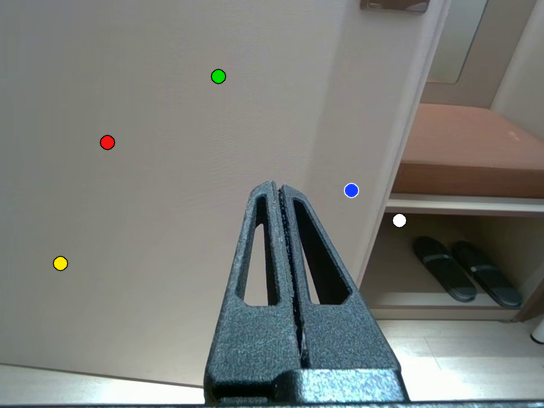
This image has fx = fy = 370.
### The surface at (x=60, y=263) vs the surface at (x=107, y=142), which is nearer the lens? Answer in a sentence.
Of the surface at (x=60, y=263) and the surface at (x=107, y=142), the one in front from the camera's view is the surface at (x=107, y=142).

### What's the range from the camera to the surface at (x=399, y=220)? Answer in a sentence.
Seen from the camera, the surface at (x=399, y=220) lies at a depth of 54.9 inches.

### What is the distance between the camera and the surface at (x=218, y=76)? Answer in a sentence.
From where the picture was taken, the surface at (x=218, y=76) is about 18.7 inches away.

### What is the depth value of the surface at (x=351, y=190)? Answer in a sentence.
The depth of the surface at (x=351, y=190) is 22.3 inches.

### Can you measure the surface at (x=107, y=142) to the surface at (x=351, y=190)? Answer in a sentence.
The distance from the surface at (x=107, y=142) to the surface at (x=351, y=190) is 14.5 inches.

